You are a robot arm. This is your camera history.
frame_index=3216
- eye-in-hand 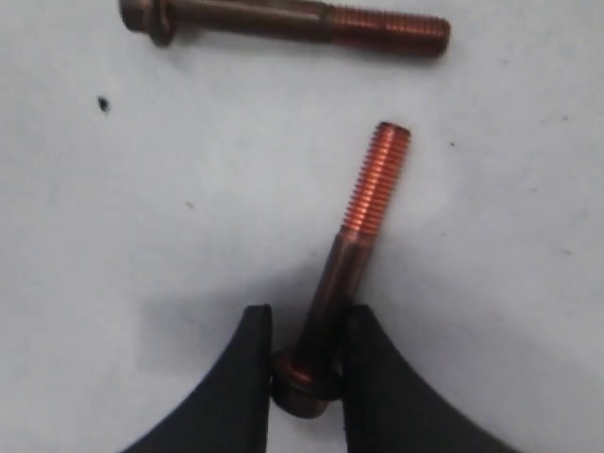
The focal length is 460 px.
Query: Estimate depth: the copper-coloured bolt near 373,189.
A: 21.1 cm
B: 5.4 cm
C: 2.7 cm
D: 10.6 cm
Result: D
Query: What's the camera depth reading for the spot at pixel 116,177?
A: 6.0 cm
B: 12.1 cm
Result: B
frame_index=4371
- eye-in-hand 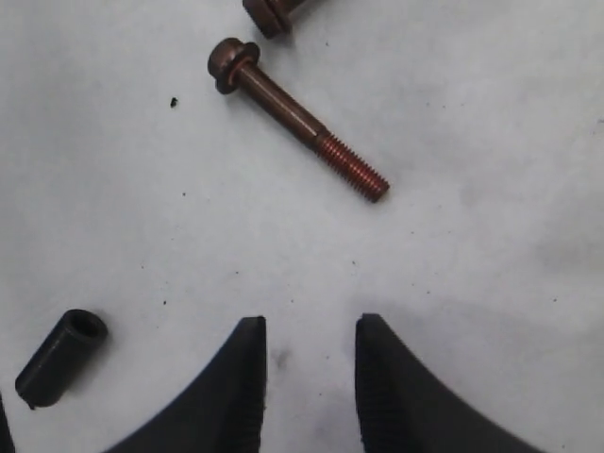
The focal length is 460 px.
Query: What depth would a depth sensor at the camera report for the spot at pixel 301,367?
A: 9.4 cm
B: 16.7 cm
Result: B
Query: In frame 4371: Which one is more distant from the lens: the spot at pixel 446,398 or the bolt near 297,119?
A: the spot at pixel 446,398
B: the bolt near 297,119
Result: B
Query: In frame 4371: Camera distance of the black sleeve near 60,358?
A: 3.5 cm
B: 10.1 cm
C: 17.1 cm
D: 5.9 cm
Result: C
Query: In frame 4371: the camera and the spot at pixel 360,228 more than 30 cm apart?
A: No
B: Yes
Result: A
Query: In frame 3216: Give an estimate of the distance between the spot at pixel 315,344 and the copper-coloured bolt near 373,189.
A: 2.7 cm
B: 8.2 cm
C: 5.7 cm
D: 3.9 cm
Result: D
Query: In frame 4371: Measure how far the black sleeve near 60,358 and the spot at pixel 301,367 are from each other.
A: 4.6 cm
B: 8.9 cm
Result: B
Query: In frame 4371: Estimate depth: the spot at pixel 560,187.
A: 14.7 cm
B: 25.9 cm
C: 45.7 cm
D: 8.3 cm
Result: A
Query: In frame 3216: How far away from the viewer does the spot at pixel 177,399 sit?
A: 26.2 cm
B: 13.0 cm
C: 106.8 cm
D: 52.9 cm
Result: B
